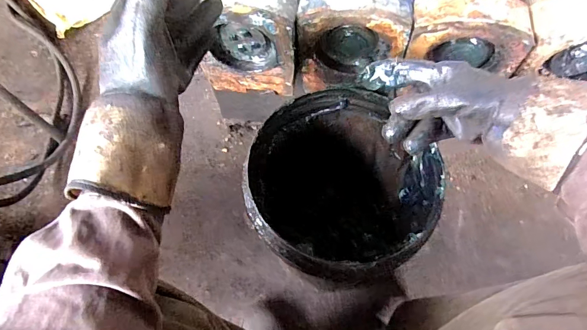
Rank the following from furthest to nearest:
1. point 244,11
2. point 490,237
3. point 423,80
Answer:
point 490,237
point 244,11
point 423,80

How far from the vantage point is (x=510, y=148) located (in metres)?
0.369

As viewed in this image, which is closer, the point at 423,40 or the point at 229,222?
the point at 423,40

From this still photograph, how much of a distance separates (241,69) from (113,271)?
414 mm

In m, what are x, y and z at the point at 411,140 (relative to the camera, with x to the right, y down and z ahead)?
(0.141, -0.029, 0.443)

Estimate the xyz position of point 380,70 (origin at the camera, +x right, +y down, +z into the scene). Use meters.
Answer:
(0.105, -0.113, 0.447)

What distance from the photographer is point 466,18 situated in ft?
1.585

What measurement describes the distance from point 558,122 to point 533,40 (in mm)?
214

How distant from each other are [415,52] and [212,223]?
1.919ft

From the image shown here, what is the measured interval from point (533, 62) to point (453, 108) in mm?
255

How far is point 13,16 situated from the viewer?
1.115 metres

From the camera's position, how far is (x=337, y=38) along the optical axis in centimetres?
54.9

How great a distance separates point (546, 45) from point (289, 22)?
1.142 ft

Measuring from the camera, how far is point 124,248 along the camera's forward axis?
11.17 inches

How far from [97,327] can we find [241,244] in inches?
23.15

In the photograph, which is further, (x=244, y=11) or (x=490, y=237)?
(x=490, y=237)

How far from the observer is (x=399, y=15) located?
494 millimetres

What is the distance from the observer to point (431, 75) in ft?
1.377

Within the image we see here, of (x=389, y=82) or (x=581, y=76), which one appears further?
(x=581, y=76)

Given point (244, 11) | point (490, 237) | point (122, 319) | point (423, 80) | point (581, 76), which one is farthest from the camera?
point (490, 237)

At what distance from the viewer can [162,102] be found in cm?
30.4

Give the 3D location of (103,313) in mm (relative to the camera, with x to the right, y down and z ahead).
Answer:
(-136, 107, 267)

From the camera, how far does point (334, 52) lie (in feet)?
1.884
